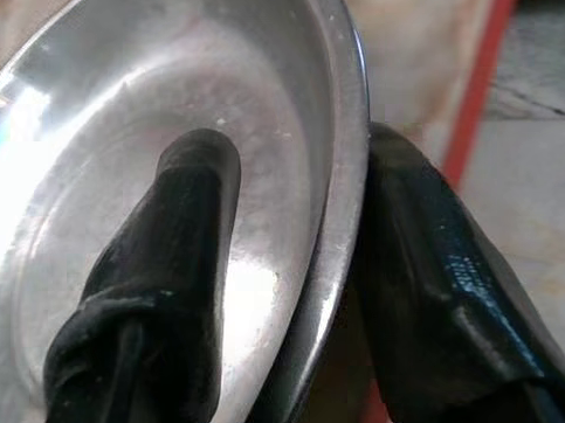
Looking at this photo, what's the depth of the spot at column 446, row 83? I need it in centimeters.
Its depth is about 12.3cm.

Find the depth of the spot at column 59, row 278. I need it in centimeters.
Close to 16.6cm.

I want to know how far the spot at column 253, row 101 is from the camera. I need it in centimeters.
Estimated at 14.6cm.

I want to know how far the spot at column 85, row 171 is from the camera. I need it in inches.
The spot at column 85, row 171 sits about 7.2in away.

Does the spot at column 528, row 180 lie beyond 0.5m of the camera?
yes

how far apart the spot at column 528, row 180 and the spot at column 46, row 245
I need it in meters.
It's about 0.894m.

